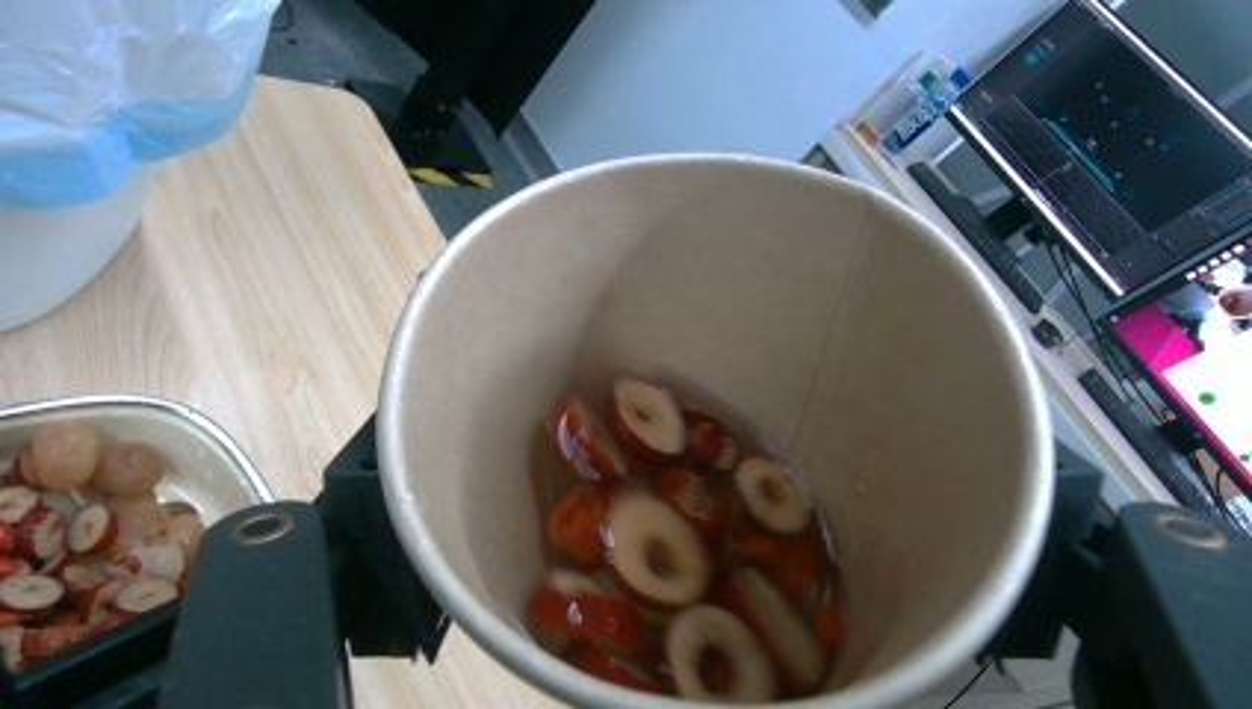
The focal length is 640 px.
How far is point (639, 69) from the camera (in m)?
1.594
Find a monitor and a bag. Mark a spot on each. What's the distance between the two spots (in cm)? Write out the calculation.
Monitor: at (1105, 140), depth ≈ 138.1 cm
Bag: at (128, 72), depth ≈ 25.1 cm
Offset in the image plane ≈ 129.1 cm
Depth offset = 138.1 − 25.1 = 113.0 cm
Total distance = √(offset in the image plane² + depth offset²) = √(129.1² + 113.0²) = 171.6 cm
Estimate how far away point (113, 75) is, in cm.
24.4
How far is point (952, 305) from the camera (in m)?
0.082
